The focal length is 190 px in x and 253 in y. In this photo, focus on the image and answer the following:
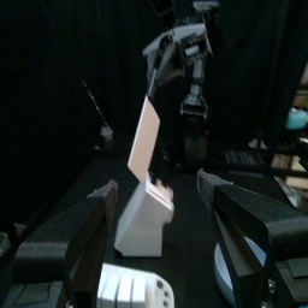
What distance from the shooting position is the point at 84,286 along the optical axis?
9.9 cm

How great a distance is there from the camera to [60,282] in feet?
0.226

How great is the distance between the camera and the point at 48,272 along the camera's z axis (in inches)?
2.70

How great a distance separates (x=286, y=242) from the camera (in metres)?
0.072

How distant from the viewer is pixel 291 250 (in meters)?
0.072
